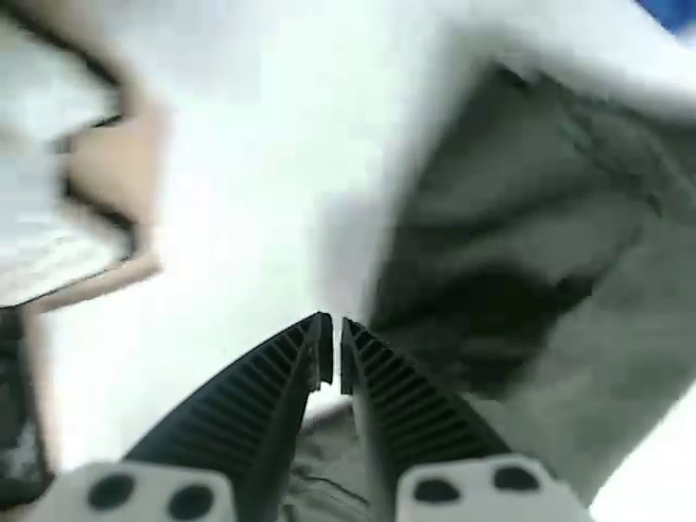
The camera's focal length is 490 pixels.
> For the log: distance between the spot at pixel column 430, row 63 and the spot at pixel column 581, row 226? Measure in cm. Answer in JSON.
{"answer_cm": 9.1}
> depth from camera for the spot at pixel column 581, row 226
Measure in cm. Answer in JSON.
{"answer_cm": 20.3}
> Estimate depth: the spot at pixel column 430, row 63. Measure in cm. Answer in JSON.
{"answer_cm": 17.7}
> Next, the distance between the spot at pixel column 79, row 496 and the spot at pixel column 153, row 64. Measure in cm. Answer in JSON.
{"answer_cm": 15.0}
> Verify: the spot at pixel column 79, row 496 has smaller depth from the camera than the spot at pixel column 139, row 102. Answer in JSON.
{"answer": true}
> Let me know the depth of the spot at pixel column 116, row 386. Measure in cm. Answer in JSON.
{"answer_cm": 22.4}
> depth from camera for the spot at pixel column 153, row 64
Measure in cm. Answer in JSON.
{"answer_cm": 17.4}
